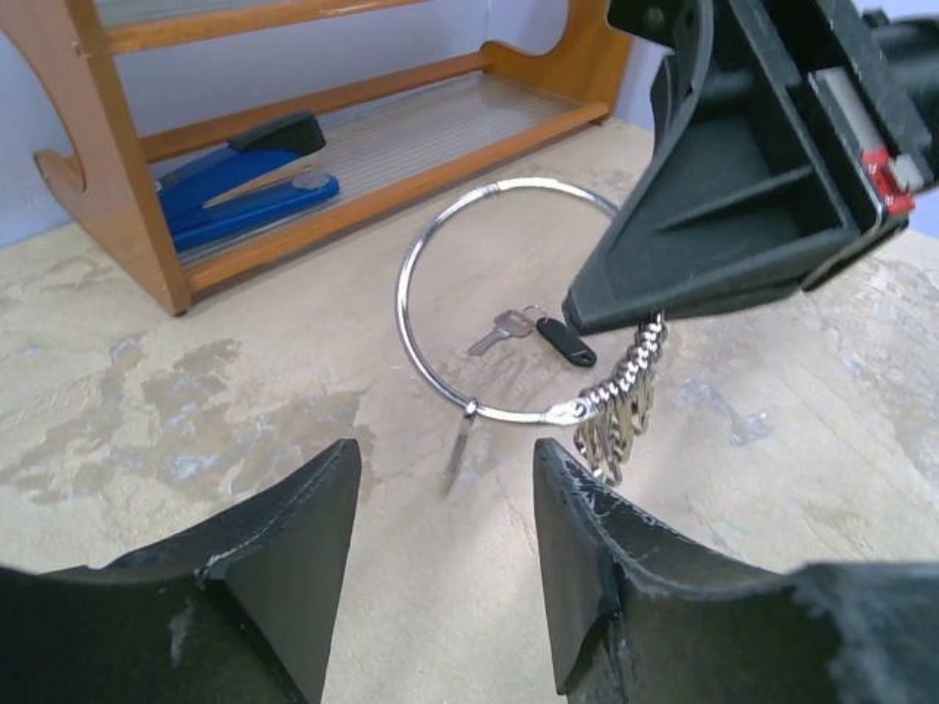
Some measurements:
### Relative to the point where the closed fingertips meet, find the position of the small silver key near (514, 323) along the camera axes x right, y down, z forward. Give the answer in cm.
[3.3, -4.7, 23.1]

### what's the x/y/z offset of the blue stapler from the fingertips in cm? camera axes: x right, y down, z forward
[-12.6, -18.0, 25.6]

